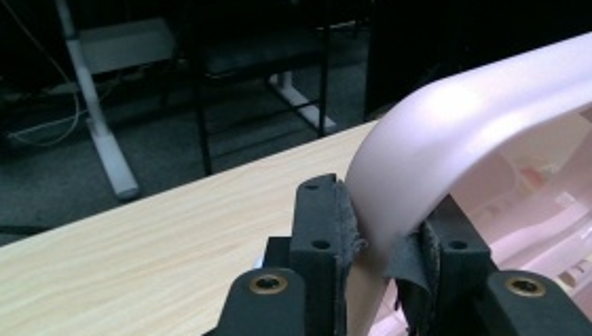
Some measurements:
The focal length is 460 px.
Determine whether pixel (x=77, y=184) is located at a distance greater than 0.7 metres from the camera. Yes.
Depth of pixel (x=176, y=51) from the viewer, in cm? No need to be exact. 140 centimetres or so.
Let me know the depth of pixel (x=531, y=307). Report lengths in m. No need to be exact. The depth is 0.06 metres.
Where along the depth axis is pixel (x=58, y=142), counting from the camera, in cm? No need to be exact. Looks like 172 centimetres.
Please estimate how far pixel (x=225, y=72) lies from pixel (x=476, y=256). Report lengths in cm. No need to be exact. Looks like 124 centimetres.
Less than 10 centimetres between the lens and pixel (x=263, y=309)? Yes.
